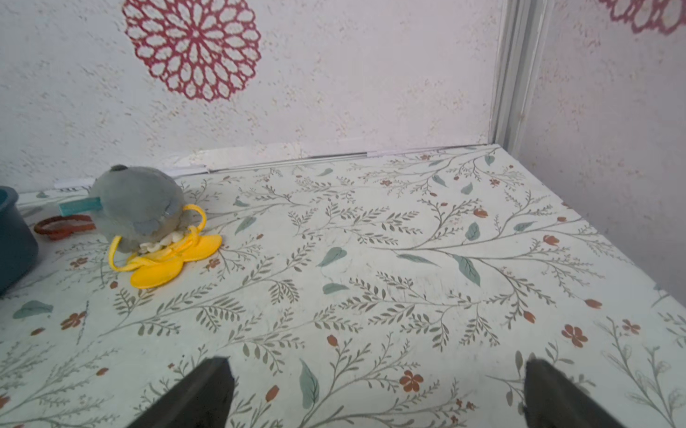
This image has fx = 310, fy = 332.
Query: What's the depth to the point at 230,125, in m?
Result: 0.514m
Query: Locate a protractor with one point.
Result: Not visible
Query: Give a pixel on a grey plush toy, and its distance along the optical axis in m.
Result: 138,203, 0.315m
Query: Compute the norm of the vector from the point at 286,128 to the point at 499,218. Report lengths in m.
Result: 0.354m
